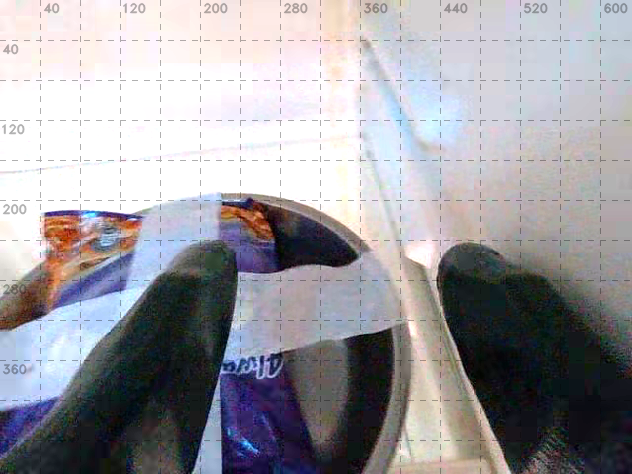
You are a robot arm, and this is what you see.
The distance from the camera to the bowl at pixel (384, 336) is 150 millimetres.
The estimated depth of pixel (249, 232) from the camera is 191 millimetres.
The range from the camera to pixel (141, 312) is 65 millimetres.
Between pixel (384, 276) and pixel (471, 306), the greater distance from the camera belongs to pixel (384, 276).
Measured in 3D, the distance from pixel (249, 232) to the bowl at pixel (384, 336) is 81 millimetres.
